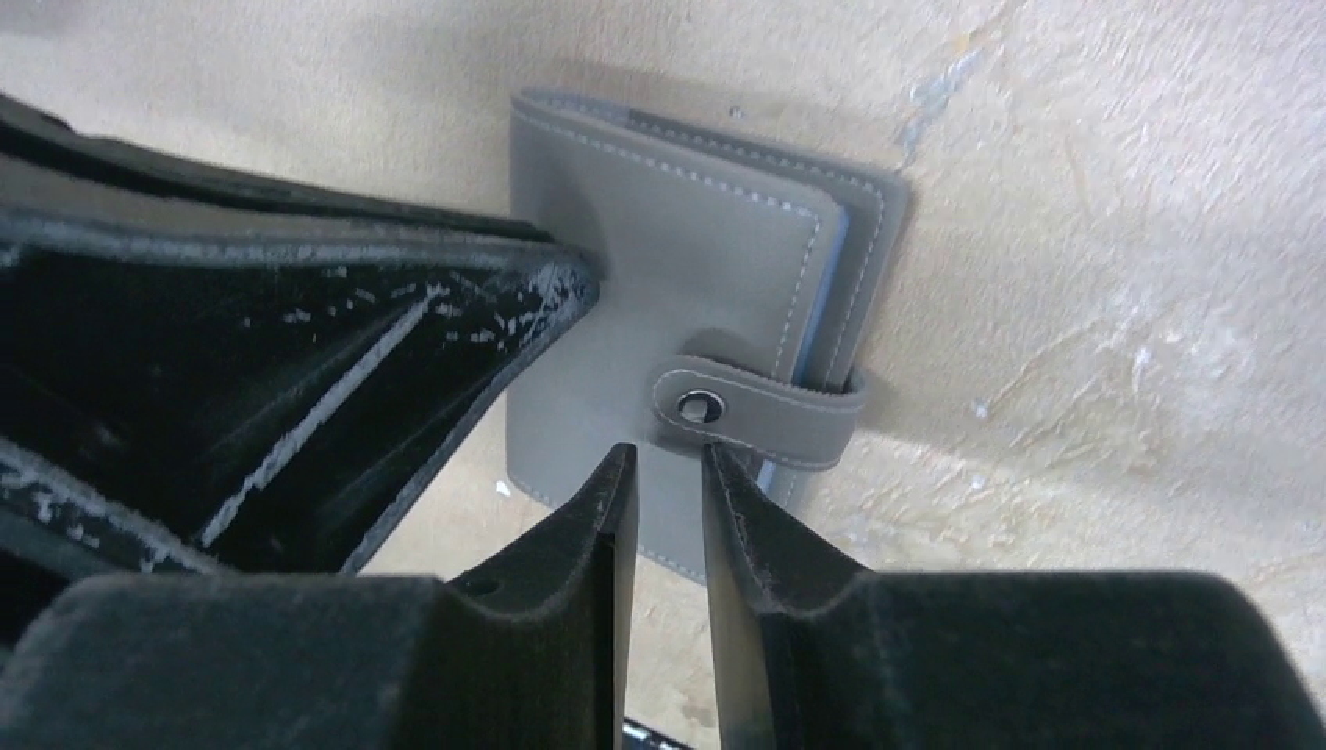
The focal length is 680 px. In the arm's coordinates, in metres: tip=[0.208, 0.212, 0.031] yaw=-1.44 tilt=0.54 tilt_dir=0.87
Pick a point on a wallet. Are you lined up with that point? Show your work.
Wallet: at (734, 230)
Where the gripper would land: (679, 440)
Error right in the picture ≈ 0.013 m
Error up in the picture ≈ 0.050 m
Picture right, in the arm's axes = (cos(yaw), sin(yaw)) = (cos(-1.44), sin(-1.44)) = (0.130, -0.991)
Picture up, in the arm's axes = (-sin(yaw), cos(yaw)) = (0.991, 0.130)
Move = error right × picture right + error up × picture up = 0.013 × (0.130, -0.991) + 0.050 × (0.991, 0.130) = (0.051, -0.006) m
Goal = tip + move = (0.208, 0.212) + (0.051, -0.006) = (0.259, 0.206) m
Length of the move = √(0.051² + (-0.006)²) = 0.051 m
Lined up (within 0.02 m)? 0.051 ≥ 0.02, so no
